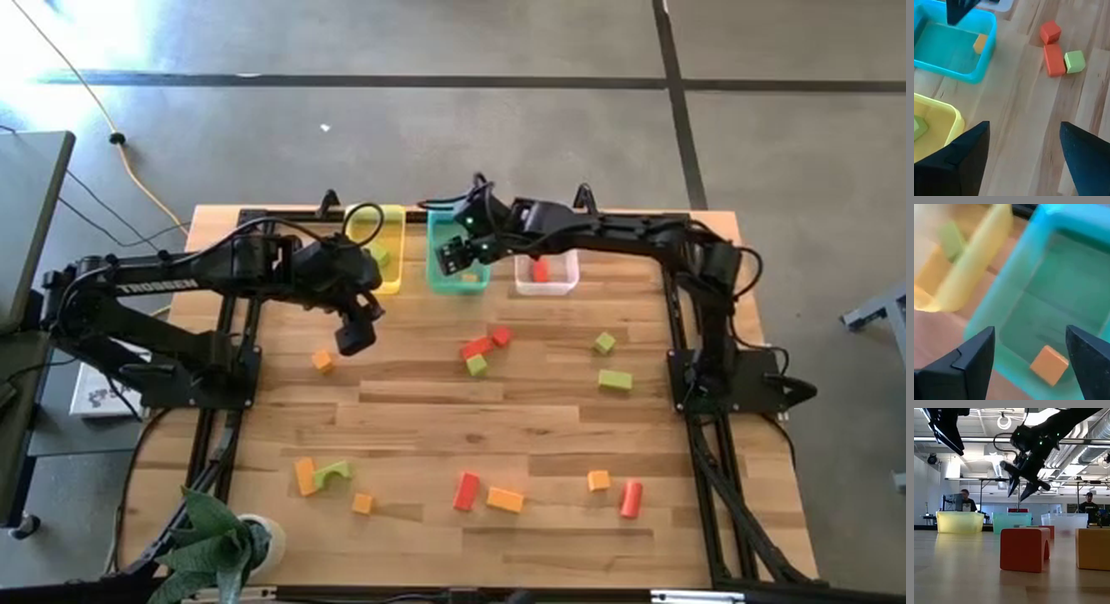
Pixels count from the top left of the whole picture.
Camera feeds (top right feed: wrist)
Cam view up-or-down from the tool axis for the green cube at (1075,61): Up
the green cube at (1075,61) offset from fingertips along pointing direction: 0.22 meters
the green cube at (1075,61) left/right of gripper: Right
